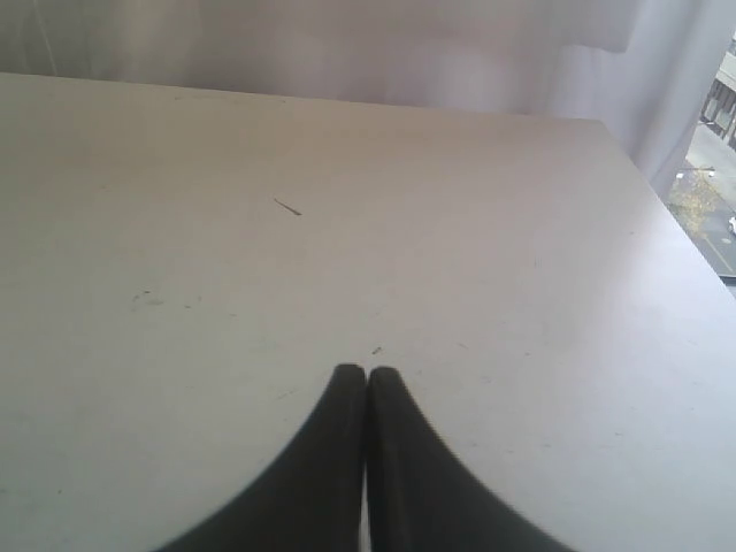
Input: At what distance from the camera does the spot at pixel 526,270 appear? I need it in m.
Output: around 0.41 m
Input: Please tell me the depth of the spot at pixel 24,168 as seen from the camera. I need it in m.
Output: around 0.51 m
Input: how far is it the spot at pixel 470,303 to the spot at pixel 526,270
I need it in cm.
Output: around 6 cm
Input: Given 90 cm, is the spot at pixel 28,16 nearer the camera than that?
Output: yes
